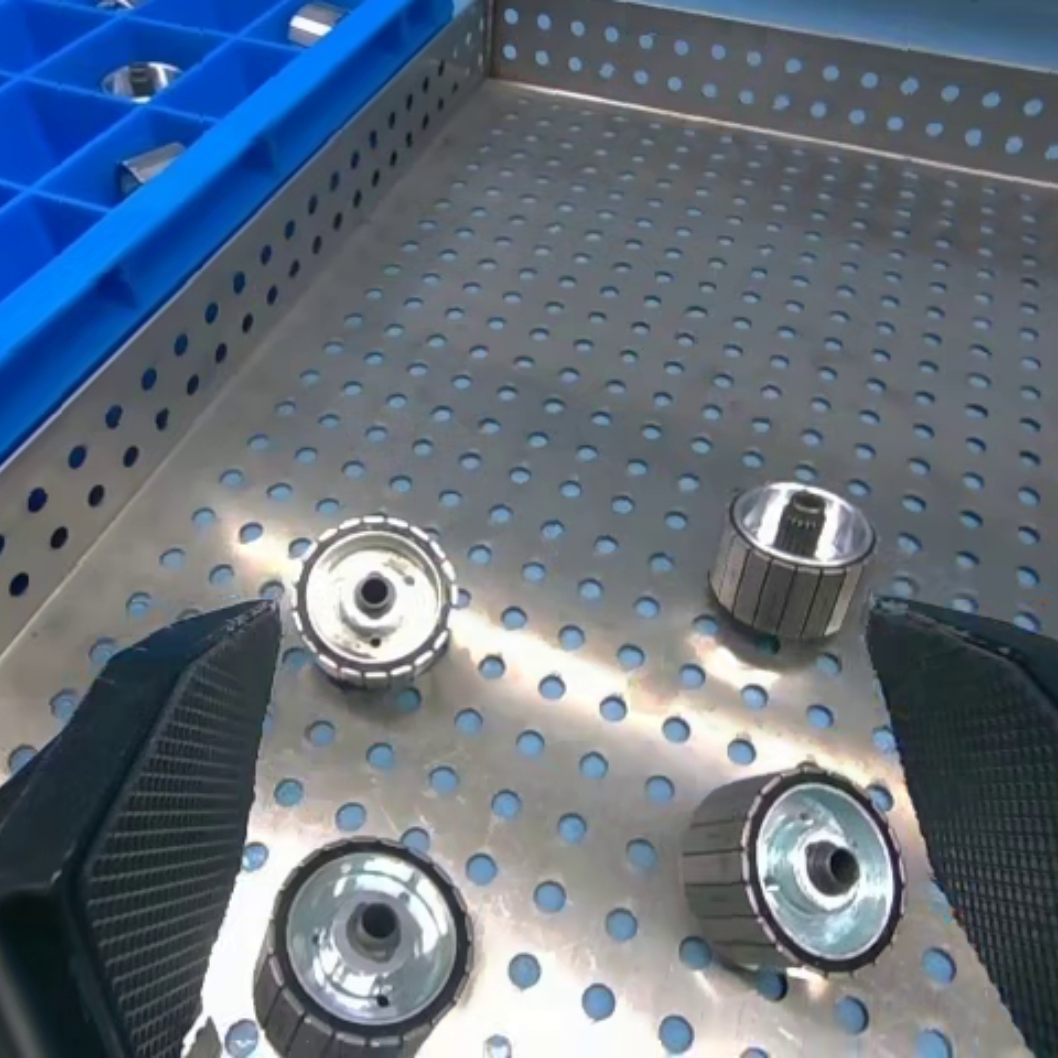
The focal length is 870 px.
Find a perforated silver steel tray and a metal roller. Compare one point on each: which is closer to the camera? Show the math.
Perforated silver steel tray: at (545, 318), depth: about 32.4 cm
Metal roller: at (796, 545), depth: about 22.6 cm
Compare the depths: 22.6 < 32.4
Closer: metal roller
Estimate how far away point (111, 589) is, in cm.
24.3
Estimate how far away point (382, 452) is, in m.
0.280
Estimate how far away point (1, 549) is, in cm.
21.6
